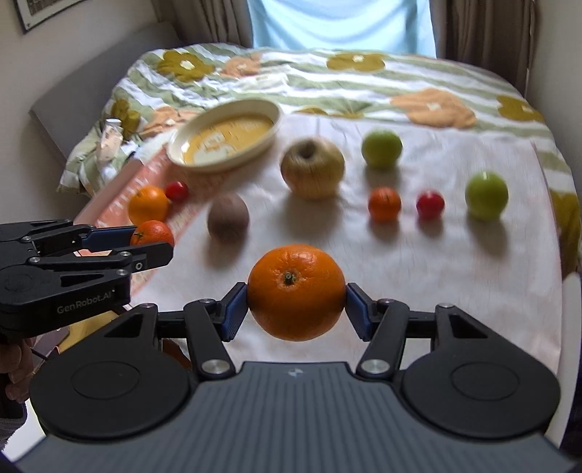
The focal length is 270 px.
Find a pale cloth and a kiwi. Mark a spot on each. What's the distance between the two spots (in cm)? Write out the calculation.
Pale cloth: pixel (498, 270), depth ~ 21.8 cm
Kiwi: pixel (229, 212), depth ~ 28.7 cm
Difference across the image ~ 28.6 cm
Depth difference = 28.7 - 21.8 = 6.9 cm
Straight-line distance = sqrt(difference across the image**2 + depth difference**2) = sqrt(28.6**2 + 6.9**2) = 29.4 cm
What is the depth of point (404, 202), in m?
0.295
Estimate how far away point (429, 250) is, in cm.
25.2
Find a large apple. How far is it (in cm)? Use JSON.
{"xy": [486, 191], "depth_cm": 23.4}
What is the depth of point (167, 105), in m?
1.039
